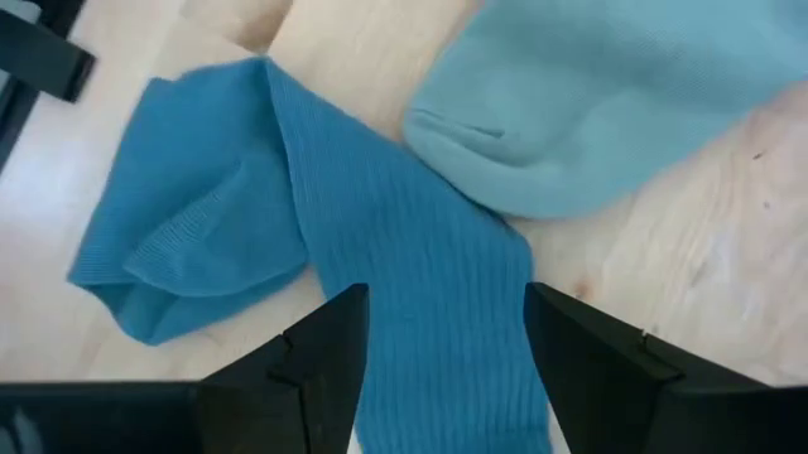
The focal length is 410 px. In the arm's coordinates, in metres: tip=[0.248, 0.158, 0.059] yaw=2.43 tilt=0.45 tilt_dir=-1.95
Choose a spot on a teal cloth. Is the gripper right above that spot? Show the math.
Teal cloth: at (378, 278)
Spot straight below the gripper: (451, 286)
Error right in the image: about -0.027 m
Error up in the image: about 0.003 m
Image right, in the arm's axes = (cos(yaw), sin(yaw)) = (cos(2.43), sin(2.43)) = (-0.757, 0.653)
Image up, in the arm's axes = (-sin(yaw), cos(yaw)) = (-0.653, -0.757)
Move = error right * image right + error up * image up = -0.027 * (-0.757, 0.653) + 0.003 * (-0.653, -0.757) = (0.018, -0.020) m
Target = tip + move = (0.248, 0.158) + (0.018, -0.020) = (0.266, 0.138) m
Distance to move = sqrt(0.018^2 + (-0.020)^2) = 0.027 m
Lined up (within 0.02 m)? 0.027 >= 0.02, so no
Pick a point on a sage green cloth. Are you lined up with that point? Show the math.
Sage green cloth: at (594, 102)
Spot straight below the gripper: (451, 286)
Error right in the image: about 0.053 m
Error up in the image: about 0.068 m
Image right, in the arm's axes = (cos(yaw), sin(yaw)) = (cos(2.43), sin(2.43)) = (-0.757, 0.653)
Image up, in the arm's axes = (-sin(yaw), cos(yaw)) = (-0.653, -0.757)
Move = error right * image right + error up * image up = 0.053 * (-0.757, 0.653) + 0.068 * (-0.653, -0.757) = (-0.085, -0.017) m
Target = tip + move = (0.248, 0.158) + (-0.085, -0.017) = (0.163, 0.141) m
Distance to move = sqrt((-0.085)^2 + (-0.017)^2) = 0.087 m
Lined up (within 0.02 m)? 0.087 >= 0.02, so no
